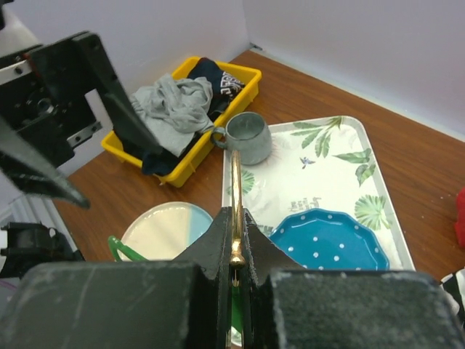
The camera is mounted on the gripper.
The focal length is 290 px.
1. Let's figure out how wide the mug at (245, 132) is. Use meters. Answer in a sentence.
The mug at (245, 132) is approximately 0.094m in width.
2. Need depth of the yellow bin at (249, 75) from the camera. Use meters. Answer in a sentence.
The camera sees the yellow bin at (249, 75) at a depth of 0.737m.
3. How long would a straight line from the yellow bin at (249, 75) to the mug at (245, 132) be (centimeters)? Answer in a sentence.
Measured point to point, the yellow bin at (249, 75) and the mug at (245, 132) are 22.0cm apart.
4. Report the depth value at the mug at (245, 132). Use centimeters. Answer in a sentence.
Along the camera's viewing axis, the mug at (245, 132) is 59.7cm out.
